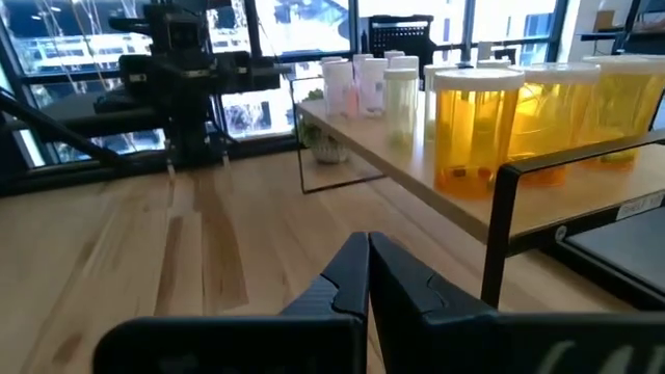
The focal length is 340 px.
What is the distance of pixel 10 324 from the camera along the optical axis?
31.5 cm

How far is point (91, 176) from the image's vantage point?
63.4 cm

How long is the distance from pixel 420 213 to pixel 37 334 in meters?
0.433

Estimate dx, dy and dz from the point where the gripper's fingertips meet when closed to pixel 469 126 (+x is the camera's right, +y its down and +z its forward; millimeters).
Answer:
(58, -51, 70)

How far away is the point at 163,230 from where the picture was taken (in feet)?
1.517

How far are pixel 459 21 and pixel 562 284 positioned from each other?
448.5 centimetres

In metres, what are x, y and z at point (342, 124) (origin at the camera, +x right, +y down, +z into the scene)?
(0.003, -0.069, 0.364)

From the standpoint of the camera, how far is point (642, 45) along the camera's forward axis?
2599 mm

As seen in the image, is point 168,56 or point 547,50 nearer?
point 168,56

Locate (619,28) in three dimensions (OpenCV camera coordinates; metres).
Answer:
(2.360, -1.343, 2.813)

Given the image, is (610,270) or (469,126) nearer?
(469,126)

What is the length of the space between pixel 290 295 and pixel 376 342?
0.326 feet

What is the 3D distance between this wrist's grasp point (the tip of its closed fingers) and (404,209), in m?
0.387

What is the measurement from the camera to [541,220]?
0.577 feet

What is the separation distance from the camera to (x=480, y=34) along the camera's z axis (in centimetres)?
418.5

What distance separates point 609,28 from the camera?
2.893 meters

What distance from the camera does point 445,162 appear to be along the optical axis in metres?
0.197

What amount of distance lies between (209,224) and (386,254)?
43.2 cm

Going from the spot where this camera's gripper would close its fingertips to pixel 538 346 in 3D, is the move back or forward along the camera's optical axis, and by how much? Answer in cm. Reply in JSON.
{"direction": "back", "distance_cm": 7.3}

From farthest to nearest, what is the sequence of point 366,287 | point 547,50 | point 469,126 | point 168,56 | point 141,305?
point 547,50, point 168,56, point 141,305, point 469,126, point 366,287

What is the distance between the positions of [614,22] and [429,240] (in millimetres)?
3629

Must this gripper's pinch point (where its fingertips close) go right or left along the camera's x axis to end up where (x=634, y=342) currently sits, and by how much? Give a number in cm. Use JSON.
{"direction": "right", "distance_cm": 2.1}

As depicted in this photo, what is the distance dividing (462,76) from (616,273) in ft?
1.016

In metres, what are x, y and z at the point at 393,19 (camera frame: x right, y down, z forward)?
(0.405, -1.267, 2.520)

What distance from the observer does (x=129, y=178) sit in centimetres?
64.9

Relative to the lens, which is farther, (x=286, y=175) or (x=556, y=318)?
(x=286, y=175)

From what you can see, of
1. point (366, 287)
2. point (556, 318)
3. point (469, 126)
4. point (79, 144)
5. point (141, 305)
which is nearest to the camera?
point (556, 318)
